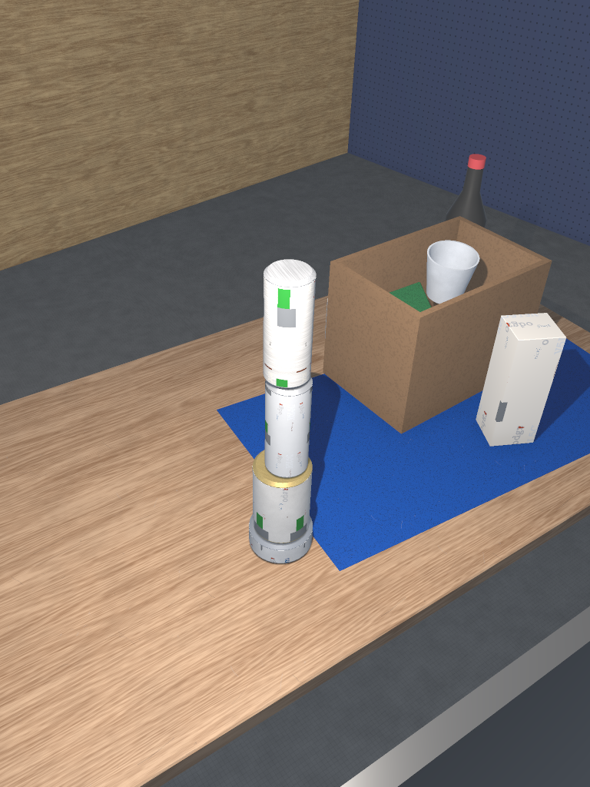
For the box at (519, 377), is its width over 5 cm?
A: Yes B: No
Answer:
A
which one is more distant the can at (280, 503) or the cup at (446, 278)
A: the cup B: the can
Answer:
A
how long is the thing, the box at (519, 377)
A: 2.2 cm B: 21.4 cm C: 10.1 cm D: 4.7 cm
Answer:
B
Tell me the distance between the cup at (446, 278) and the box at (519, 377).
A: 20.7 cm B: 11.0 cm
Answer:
A
